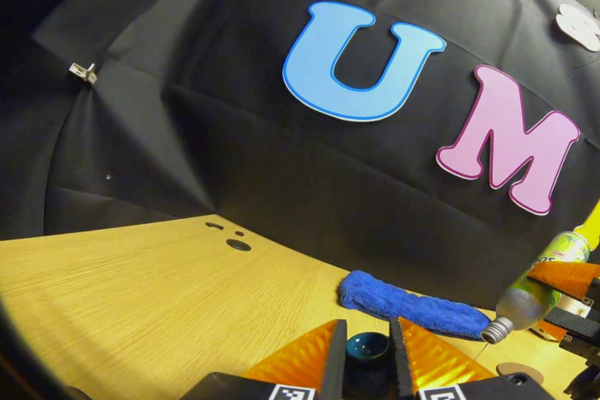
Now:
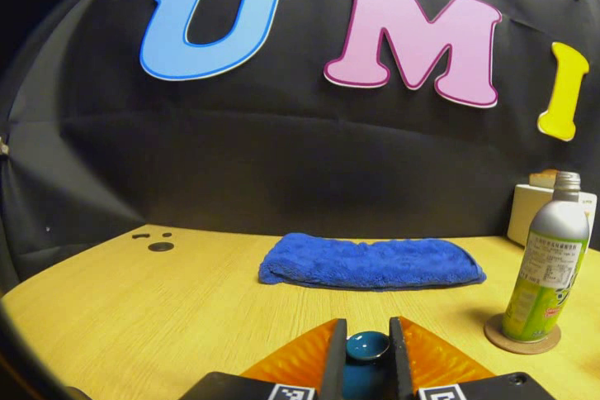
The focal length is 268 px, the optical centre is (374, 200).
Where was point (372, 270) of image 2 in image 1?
[427, 317]
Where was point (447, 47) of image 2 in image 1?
[530, 159]
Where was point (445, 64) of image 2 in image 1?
[523, 173]
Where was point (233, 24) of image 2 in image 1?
[379, 79]
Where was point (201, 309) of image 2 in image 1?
[300, 316]
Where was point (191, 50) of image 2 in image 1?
[334, 86]
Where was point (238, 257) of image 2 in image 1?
[312, 277]
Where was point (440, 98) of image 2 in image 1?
[509, 200]
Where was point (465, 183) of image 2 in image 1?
[501, 268]
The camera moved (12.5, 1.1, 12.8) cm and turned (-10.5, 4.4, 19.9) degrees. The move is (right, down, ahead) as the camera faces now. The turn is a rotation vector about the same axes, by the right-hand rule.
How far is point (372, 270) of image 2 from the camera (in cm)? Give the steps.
Same point in image 1: (427, 317)
Lens distortion: too large to triangulate
Estimated depth ~ 35.0 cm
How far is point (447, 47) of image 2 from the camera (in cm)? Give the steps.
Same point in image 1: (530, 159)
Lens distortion: too large to triangulate
Estimated depth ~ 46.8 cm
